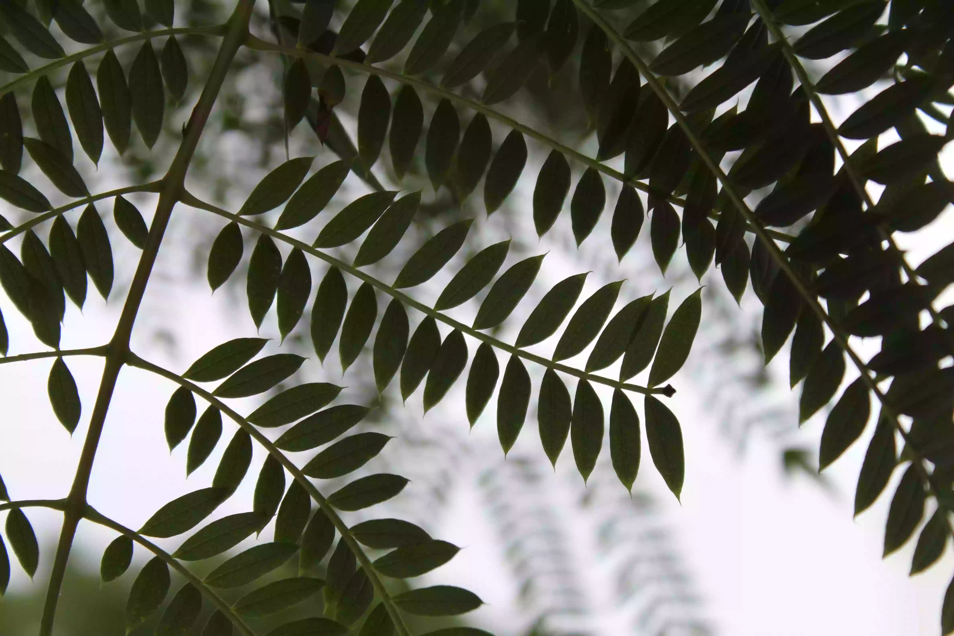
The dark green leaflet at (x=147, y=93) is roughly 0.7 centimetres across.
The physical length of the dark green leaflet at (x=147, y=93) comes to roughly 2.2 centimetres.
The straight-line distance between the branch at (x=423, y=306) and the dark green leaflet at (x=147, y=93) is 7.3 centimetres.
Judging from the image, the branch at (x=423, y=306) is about 10.3 centimetres long.
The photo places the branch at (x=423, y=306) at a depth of 19.3 centimetres.
